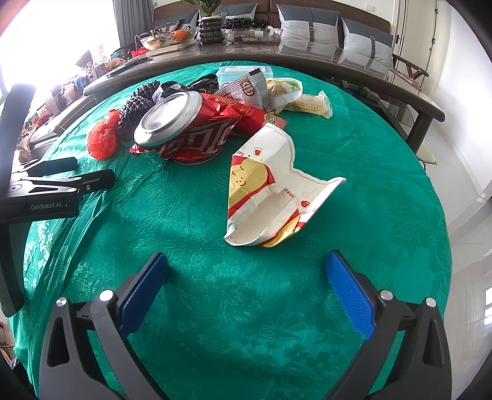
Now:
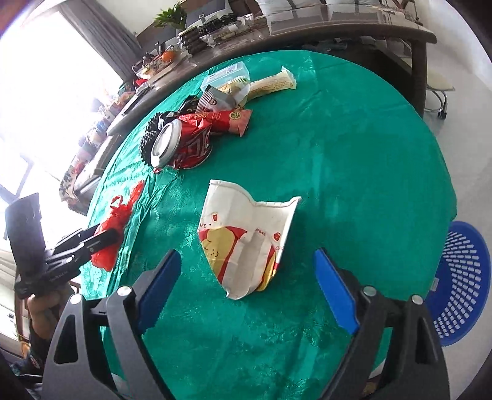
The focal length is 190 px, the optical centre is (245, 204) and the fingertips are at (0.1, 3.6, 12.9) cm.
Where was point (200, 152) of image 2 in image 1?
[208, 148]
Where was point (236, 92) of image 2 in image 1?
[279, 93]
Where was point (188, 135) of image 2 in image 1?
[204, 119]
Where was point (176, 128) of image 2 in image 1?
[193, 101]
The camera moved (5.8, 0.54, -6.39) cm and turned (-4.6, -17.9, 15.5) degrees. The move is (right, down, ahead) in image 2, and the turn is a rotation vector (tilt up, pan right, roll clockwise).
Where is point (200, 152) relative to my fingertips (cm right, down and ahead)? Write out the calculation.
Same point in image 1: (208, 148)
Lens distortion: small
With the camera's turn undone = (208, 148) rotated by (4.6, 17.9, -15.5) degrees = (251, 137)
Parallax in x = 251 - 200 = 51 px
Pixels from centre = 251 - 245 = 6 px
Depth = (focal length × move right - pixels from centre × move ahead) / parallax = (190 × 5.8 - 6 × (-6.39)) / 51 = (1102 - (-38.34)) / 51 = 1140.34 / 51 = 22.4 cm
Right of the camera ≈ -5.5 cm
Down from the camera ≈ -6.4 cm
From the fingertips = (right, down, depth) - fingertips = (-5.5, -6.4, 22.4) - (0.1, 3.6, 12.9) = (-5.6, -10.0, 9.5) cm
If I closed now, would that point be between the fingertips? no
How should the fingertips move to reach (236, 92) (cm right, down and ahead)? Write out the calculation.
Same point in image 1: (279, 93)
Lens distortion: significant, but it mostly cancels in the depth
With the camera's turn undone = (279, 93) rotated by (4.6, 17.9, -15.5) degrees = (310, 46)
Parallax in x = 310 - 236 = 74 px
Pixels from centre = 310 - 245 = 65 px
Depth = (focal length × move right - pixels from centre × move ahead) / parallax = (190 × 5.8 - 65 × (-6.39)) / 74 = (1102 - (-415.35)) / 74 = 1517.35 / 74 = 20.5 cm
Right of the camera ≈ -1.1 cm
Down from the camera ≈ -13.8 cm
From the fingertips = (right, down, depth) - fingertips = (-1.1, -13.8, 20.5) - (0.1, 3.6, 12.9) = (-1.2, -17.4, 7.6) cm
If I closed now, would that point be between the fingertips? no
